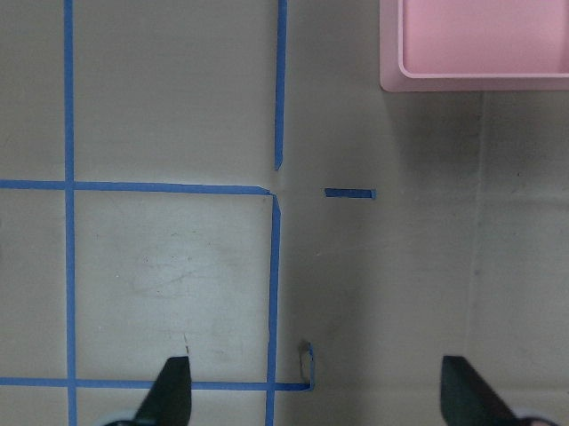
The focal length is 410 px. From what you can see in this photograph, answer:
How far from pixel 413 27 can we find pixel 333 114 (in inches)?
5.25

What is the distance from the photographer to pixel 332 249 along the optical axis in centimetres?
49.2

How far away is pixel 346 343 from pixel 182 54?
0.39 metres

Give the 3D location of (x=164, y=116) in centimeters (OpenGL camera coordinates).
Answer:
(-14.1, 11.3, -47.4)

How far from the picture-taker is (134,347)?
49.7cm

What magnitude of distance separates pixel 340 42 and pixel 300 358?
1.240 feet

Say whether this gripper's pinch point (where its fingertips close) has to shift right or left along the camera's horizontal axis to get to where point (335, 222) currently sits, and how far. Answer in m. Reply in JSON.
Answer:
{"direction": "right", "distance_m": 0.045}

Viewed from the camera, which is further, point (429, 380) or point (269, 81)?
point (429, 380)

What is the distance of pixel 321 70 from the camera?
18.66 inches

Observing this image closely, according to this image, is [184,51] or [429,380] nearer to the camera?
[184,51]

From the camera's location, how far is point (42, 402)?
0.50 metres

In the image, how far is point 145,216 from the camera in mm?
484

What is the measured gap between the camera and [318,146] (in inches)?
18.96

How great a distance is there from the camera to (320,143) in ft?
1.58

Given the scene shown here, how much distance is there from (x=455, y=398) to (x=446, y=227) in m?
0.39

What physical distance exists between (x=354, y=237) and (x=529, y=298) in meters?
0.23

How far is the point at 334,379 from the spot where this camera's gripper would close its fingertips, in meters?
0.38

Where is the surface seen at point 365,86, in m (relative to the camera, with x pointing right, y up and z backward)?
(0.091, 0.148, -0.477)

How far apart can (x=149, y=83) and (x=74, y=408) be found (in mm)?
402

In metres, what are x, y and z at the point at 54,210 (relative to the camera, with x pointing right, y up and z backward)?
(-0.271, 0.005, -0.481)

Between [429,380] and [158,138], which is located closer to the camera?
[158,138]

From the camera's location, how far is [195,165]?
0.48 m

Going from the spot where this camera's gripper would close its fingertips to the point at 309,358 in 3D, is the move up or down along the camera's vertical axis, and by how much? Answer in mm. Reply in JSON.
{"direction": "down", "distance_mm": 119}

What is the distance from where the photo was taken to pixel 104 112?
1.550ft

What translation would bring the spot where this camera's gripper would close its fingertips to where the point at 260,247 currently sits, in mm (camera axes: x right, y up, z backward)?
(-44, 19, -330)
